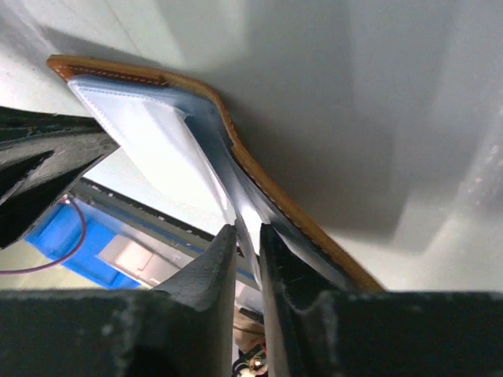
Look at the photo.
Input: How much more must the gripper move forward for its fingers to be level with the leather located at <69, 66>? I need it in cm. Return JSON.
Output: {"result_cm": 3.6}
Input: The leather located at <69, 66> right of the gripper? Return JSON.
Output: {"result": false}
